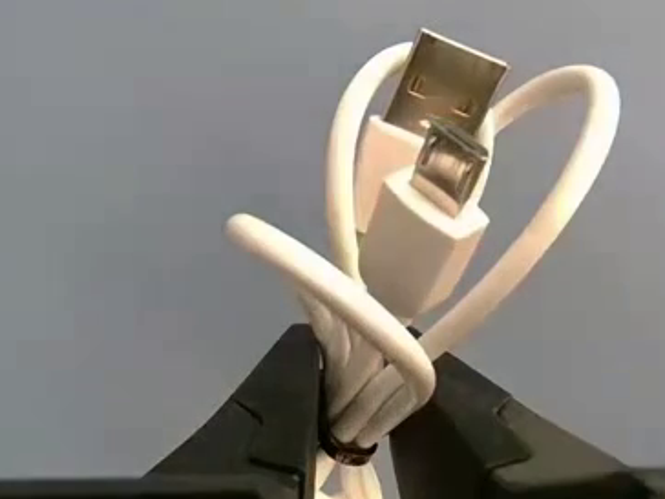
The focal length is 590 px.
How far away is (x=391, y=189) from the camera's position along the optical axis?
86 millimetres

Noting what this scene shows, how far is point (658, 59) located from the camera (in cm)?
16.2

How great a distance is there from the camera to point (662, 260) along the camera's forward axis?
165mm

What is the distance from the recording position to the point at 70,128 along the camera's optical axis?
6.46 inches

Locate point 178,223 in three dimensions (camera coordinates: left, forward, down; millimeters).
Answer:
(43, 165, -7)

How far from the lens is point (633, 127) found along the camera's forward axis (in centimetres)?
16.4

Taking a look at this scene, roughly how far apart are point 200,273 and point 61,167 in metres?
0.050

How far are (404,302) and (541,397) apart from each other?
97 mm

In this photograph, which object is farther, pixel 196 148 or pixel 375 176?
pixel 196 148

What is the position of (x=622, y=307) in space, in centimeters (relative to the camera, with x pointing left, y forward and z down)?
(-7.9, 16.6, 1.6)

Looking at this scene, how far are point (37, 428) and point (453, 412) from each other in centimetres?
14.4

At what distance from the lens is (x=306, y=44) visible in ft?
0.532

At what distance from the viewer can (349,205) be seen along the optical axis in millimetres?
90

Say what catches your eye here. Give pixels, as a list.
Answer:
- white cable (428,231)

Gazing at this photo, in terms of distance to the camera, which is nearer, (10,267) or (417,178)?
(417,178)

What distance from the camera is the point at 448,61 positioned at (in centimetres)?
8.8

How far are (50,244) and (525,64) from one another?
0.141 metres
